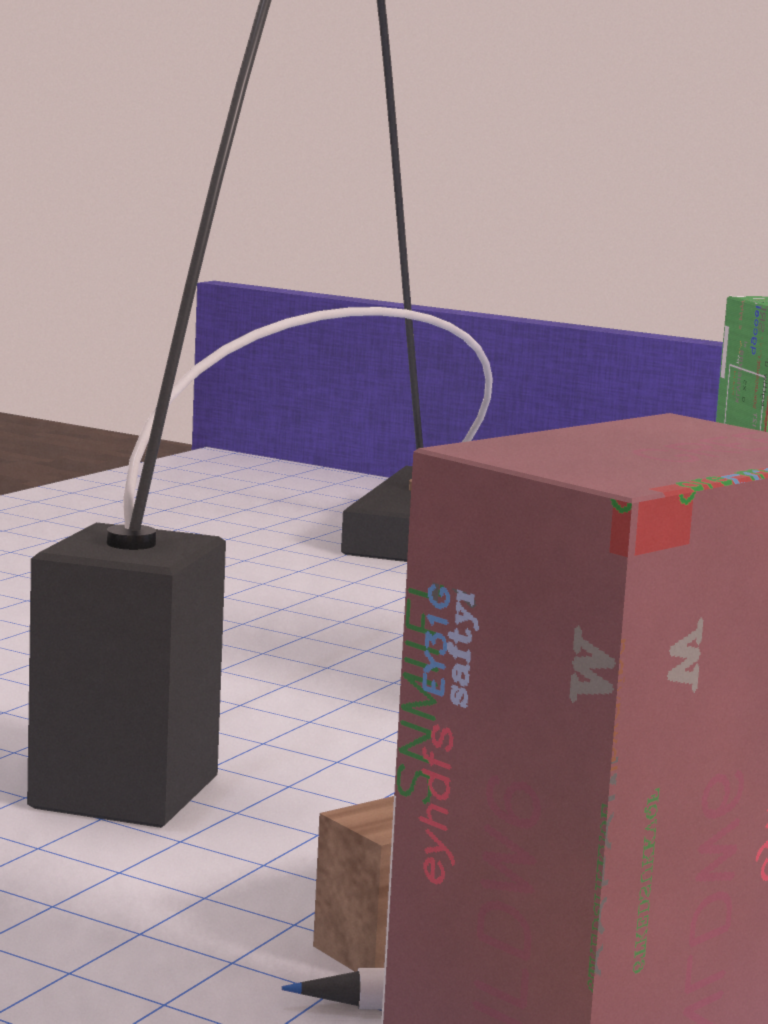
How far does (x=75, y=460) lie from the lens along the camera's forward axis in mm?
5757

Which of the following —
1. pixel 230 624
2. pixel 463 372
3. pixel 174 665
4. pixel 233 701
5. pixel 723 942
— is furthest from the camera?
pixel 463 372

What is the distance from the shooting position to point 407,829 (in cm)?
46.4

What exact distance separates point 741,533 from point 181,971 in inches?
9.40

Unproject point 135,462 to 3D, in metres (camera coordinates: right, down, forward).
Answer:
(-0.086, -0.017, 0.715)

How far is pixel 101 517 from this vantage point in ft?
3.74

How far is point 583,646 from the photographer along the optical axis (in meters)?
0.42

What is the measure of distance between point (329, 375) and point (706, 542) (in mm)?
880

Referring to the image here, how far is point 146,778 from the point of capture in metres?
0.69

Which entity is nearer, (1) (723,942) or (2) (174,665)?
(1) (723,942)

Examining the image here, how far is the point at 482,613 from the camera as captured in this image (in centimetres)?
44.0

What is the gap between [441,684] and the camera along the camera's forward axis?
45.1 cm

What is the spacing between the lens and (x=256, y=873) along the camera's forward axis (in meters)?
0.66

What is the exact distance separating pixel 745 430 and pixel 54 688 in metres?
0.29

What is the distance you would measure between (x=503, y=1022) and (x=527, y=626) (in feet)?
0.29

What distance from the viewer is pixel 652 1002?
0.45 m

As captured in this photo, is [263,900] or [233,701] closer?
[263,900]

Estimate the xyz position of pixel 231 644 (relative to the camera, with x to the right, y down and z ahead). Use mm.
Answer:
(-68, 59, 912)

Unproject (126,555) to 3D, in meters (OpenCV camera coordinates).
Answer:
(-0.086, 0.015, 0.688)

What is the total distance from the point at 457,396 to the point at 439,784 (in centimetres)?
81.0

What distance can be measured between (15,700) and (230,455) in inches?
20.71

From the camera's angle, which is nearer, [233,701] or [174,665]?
[174,665]

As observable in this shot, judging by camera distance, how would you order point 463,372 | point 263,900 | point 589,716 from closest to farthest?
point 589,716 → point 263,900 → point 463,372
